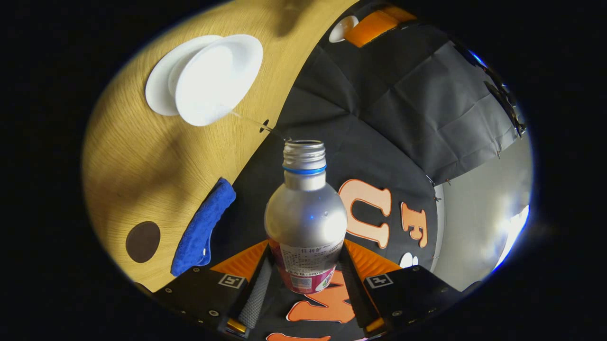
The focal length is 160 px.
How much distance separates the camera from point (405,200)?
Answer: 74.6 centimetres
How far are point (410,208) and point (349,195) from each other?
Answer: 50.8 centimetres
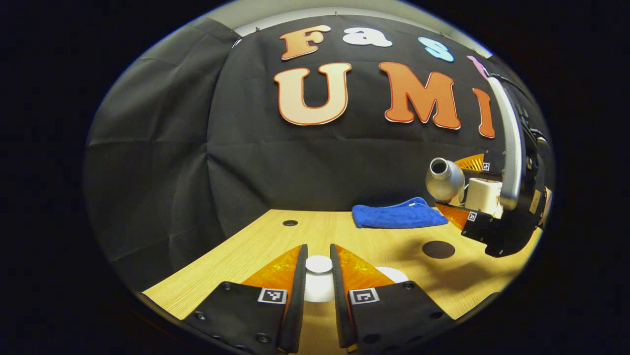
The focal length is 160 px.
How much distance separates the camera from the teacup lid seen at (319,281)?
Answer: 8.8 centimetres
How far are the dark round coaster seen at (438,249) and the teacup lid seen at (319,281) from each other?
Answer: 36.8 centimetres
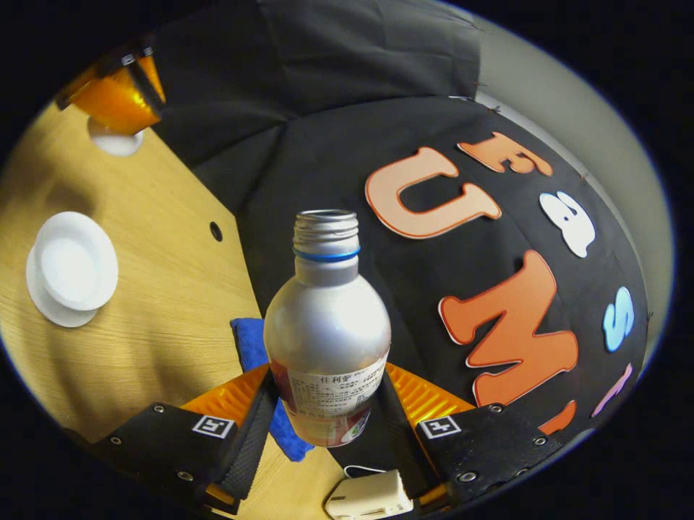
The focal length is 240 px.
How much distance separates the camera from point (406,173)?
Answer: 59.4 centimetres
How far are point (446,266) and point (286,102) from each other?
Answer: 76.6 centimetres
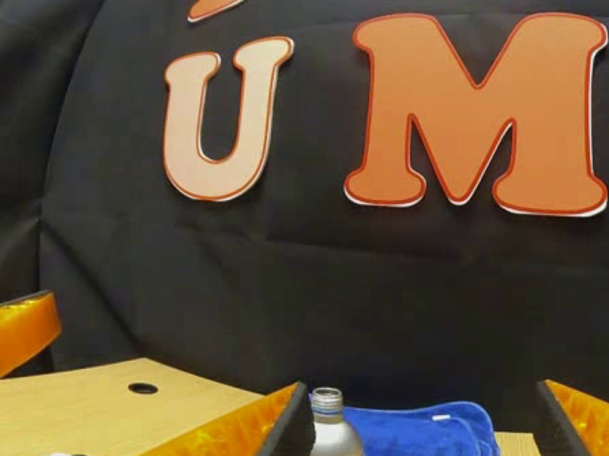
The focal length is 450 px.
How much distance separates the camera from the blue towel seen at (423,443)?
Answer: 51.1 centimetres
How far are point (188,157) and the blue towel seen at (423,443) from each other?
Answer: 65.5 centimetres
